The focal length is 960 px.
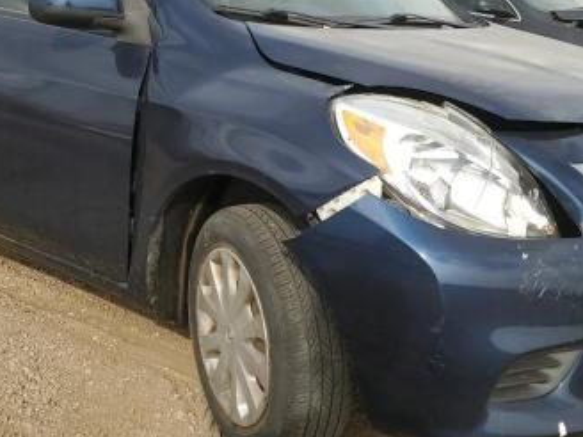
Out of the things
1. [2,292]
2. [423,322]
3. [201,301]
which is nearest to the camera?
[423,322]

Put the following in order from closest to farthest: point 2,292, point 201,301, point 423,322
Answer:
point 423,322 → point 201,301 → point 2,292

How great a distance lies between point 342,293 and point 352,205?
217 mm

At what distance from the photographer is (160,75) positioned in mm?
2806

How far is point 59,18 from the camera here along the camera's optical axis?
9.48 ft

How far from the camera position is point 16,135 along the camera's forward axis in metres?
3.19

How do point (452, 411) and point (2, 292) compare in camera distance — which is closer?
point (452, 411)

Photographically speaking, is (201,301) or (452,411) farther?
(201,301)

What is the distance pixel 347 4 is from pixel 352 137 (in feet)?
3.64

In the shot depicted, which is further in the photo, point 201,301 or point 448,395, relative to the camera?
point 201,301

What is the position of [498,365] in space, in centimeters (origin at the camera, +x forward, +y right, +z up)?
(225, 47, -34)

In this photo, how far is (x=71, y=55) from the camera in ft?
9.97

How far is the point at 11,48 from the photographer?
3.21 metres

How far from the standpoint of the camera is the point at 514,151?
2379 mm

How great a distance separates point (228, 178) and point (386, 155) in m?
0.56

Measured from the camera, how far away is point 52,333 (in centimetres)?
350

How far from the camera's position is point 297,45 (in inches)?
105

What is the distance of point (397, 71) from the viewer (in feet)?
8.32

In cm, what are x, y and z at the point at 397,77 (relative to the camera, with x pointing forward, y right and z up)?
(251, 28, 37)

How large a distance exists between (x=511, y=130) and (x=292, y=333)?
0.75 metres

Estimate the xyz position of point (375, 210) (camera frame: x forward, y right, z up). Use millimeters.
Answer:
(2268, 198, 20)

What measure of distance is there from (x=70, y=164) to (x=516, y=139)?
1.42 m

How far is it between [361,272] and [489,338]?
326mm
